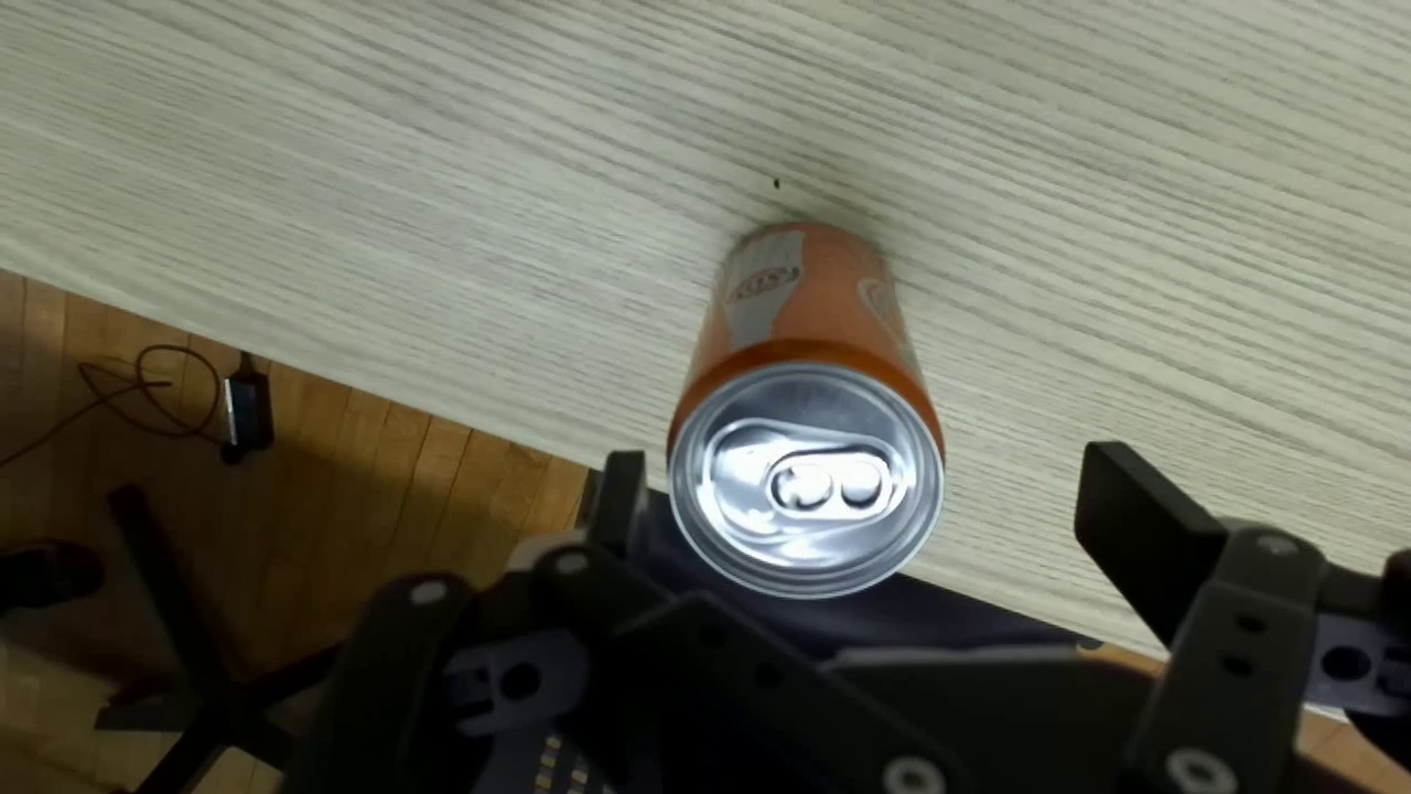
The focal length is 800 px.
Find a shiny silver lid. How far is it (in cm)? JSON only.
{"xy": [806, 459], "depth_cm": 15.6}
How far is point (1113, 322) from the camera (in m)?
0.243
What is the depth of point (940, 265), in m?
0.241
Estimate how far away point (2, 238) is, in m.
0.268
